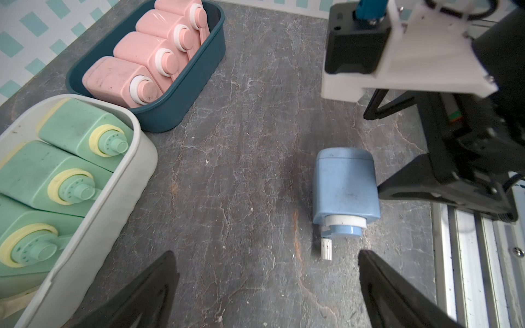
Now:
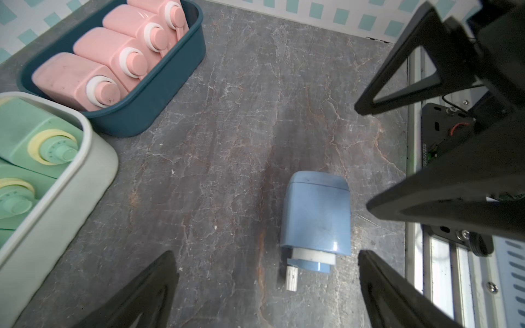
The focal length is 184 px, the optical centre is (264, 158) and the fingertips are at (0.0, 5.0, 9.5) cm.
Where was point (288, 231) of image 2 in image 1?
[319, 201]
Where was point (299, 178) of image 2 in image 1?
[324, 154]
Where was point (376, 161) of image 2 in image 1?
[397, 142]
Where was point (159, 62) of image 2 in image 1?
[190, 60]
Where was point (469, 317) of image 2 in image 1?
[498, 279]
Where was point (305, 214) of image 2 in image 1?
[333, 184]
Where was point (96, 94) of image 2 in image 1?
[139, 93]
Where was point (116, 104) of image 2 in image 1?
[156, 100]
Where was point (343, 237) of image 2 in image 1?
[371, 201]
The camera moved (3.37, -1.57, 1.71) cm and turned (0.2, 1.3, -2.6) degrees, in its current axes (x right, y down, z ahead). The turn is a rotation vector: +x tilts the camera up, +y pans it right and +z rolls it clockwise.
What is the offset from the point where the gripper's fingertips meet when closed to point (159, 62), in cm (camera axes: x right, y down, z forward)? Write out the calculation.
Match in image 1: (190, 60)
Lens distortion: small
Corrected for the turn = (190, 60) rotated by (-0.2, -1.3, 2.6) degrees = (190, 57)
Shift in x = 190 − 159 = 31 px
Pixels from centre = 190 − 264 = -74 px
Depth = (focal length × move right − pixels from centre × move ahead) ÷ shift = (184 × 3.37 − (-74) × 1.71) ÷ 31 = (620.08 − (-126.54)) ÷ 31 = 746.62 ÷ 31 = 24.1 cm
Right of the camera ≈ -13.8 cm
Down from the camera ≈ -11.9 cm
Offset = (right, down, depth) − fingertips = (-13.8, -11.9, 24.1) − (0.0, 5.0, 9.5) = (-13.8, -16.9, 14.6) cm
Is that point where the fingertips would close? no
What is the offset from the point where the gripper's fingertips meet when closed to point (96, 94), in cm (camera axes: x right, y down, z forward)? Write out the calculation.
Match in image 1: (139, 93)
Lens distortion: small
Corrected for the turn = (139, 93) rotated by (-0.2, -1.3, 2.6) degrees = (136, 87)
Shift in x = 136 − 96 = 40 px
Pixels from centre = 136 − 264 = -128 px
Depth = (focal length × move right − pixels from centre × move ahead) ÷ shift = (184 × 3.37 − (-128) × 1.71) ÷ 40 = (620.08 − (-218.88)) ÷ 40 = 838.96 ÷ 40 = 21.0 cm
Right of the camera ≈ -19.3 cm
Down from the camera ≈ -6.9 cm
Offset = (right, down, depth) − fingertips = (-19.3, -6.9, 21.0) − (0.0, 5.0, 9.5) = (-19.3, -11.9, 11.5) cm
Is that point where the fingertips would close? no
